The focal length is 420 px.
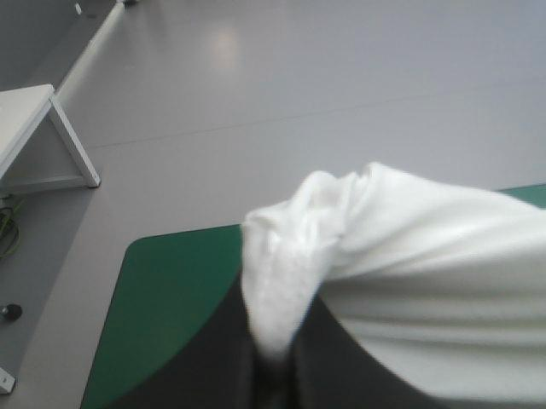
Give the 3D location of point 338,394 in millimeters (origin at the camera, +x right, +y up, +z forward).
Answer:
(10, -30, 61)

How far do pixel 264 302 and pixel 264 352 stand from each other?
1.0 cm

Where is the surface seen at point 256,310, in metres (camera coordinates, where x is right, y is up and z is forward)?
(-0.003, -0.027, 0.090)

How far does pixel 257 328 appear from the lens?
0.09 m

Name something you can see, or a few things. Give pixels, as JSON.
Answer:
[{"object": "T-shirt", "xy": [291, 256]}]

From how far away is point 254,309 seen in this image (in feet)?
0.30

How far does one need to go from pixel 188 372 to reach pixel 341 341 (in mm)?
29

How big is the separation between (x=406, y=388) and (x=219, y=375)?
0.03 metres

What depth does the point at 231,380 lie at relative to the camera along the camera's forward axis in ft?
0.21

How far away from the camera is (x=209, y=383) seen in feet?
0.21

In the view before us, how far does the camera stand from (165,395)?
0.199 feet

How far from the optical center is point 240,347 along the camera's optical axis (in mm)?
76

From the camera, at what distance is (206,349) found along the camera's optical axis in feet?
0.25

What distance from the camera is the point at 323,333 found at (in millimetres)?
81
